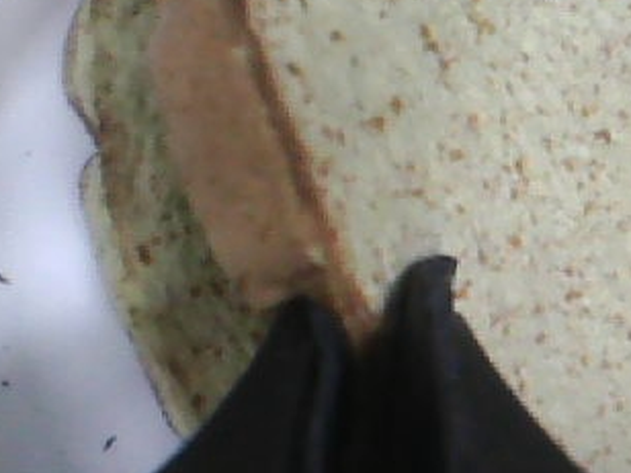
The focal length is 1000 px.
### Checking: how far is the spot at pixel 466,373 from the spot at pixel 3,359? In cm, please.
10.4 cm

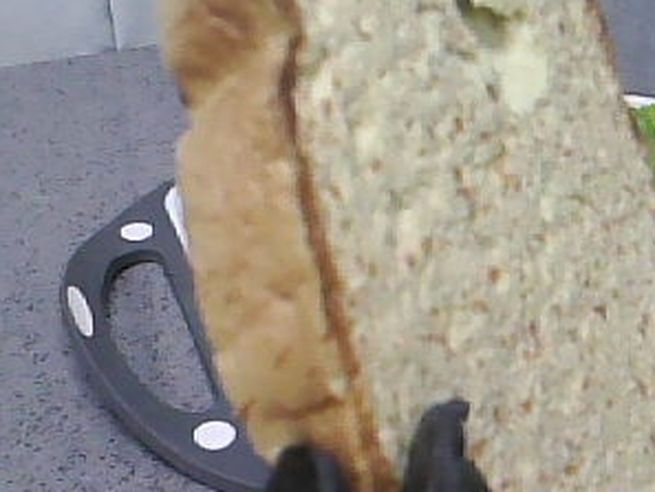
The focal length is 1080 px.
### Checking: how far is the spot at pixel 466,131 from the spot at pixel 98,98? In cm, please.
54.8 cm

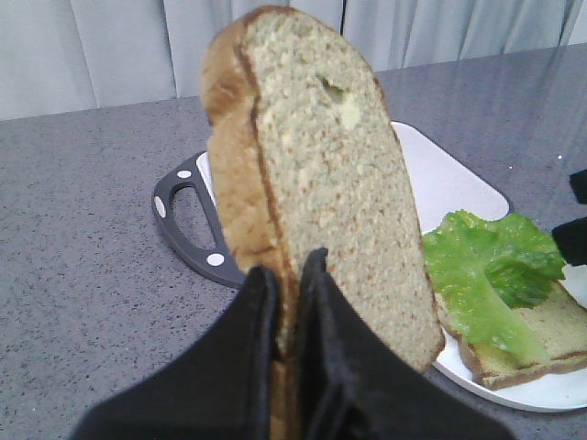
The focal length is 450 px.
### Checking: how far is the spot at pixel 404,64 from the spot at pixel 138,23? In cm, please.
47.5 cm

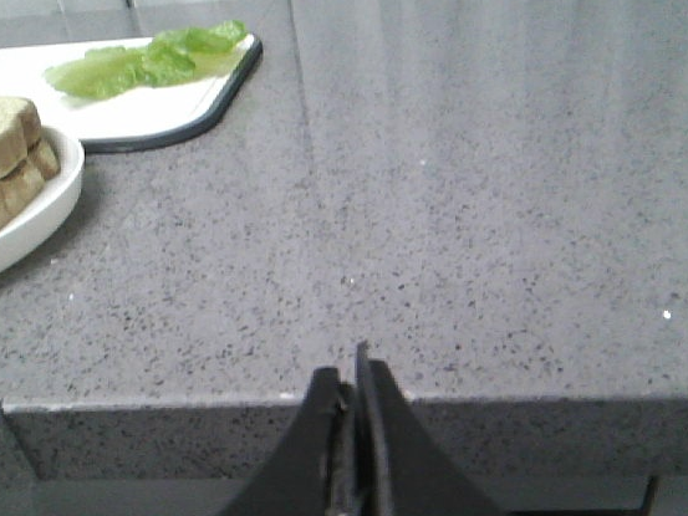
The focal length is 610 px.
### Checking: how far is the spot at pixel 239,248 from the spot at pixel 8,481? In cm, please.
12.2 cm

